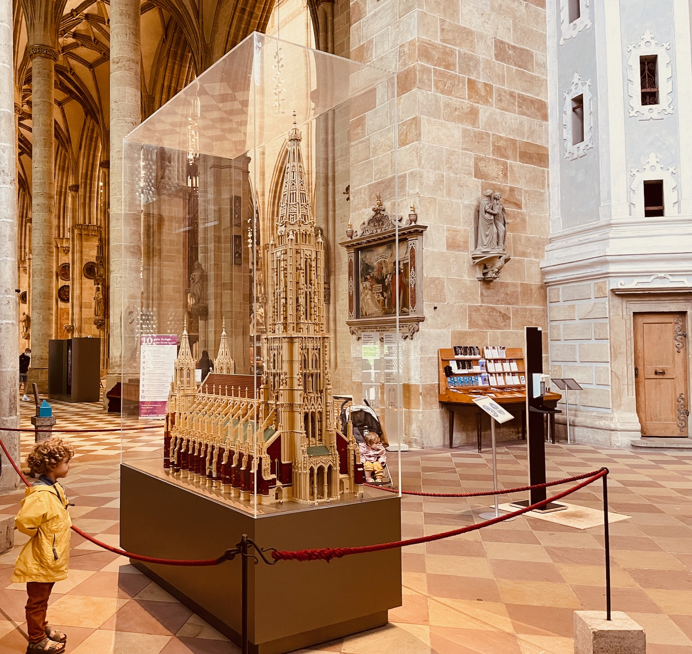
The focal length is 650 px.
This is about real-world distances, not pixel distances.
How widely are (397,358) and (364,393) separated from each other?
2.12 m

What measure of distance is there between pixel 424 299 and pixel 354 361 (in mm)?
6833

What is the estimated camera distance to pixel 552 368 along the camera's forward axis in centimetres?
1375

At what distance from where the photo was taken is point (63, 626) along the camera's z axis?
4145 millimetres

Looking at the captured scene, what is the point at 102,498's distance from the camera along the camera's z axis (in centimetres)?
782

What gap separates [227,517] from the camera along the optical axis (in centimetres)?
380

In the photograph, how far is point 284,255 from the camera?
4062mm

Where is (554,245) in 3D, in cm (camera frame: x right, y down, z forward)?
(432, -168, 1348)

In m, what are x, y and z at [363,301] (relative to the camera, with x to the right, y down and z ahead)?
(0.34, -0.49, 12.61)

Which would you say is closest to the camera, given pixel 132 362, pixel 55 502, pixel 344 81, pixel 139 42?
pixel 55 502

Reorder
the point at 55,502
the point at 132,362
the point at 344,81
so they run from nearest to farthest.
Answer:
the point at 55,502, the point at 344,81, the point at 132,362

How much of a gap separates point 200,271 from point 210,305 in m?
0.31

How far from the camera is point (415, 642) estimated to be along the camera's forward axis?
3875mm

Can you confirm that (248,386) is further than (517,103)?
No

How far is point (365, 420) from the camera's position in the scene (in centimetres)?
832

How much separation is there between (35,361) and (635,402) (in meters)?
20.1

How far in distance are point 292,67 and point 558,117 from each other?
11.3m

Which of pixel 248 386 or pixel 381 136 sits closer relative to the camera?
pixel 248 386

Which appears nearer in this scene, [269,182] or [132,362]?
[269,182]

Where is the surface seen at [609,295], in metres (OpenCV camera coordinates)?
(4.93, -0.59, 12.18)

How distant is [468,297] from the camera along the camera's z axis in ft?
40.6

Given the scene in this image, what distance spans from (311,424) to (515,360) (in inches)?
372

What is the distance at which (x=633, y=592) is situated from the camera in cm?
473
